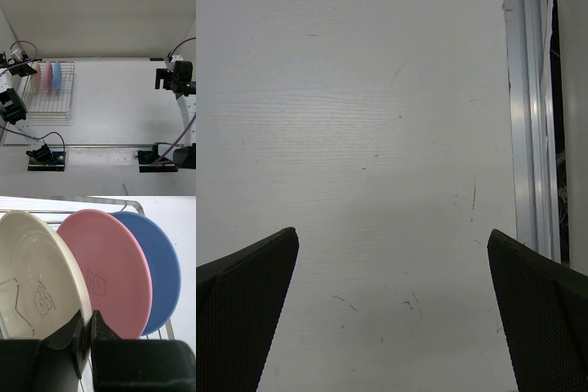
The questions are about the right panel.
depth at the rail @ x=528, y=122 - 413 mm
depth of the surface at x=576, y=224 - 424 mm
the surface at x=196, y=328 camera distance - 80 mm
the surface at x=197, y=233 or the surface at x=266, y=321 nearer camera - The surface at x=266, y=321
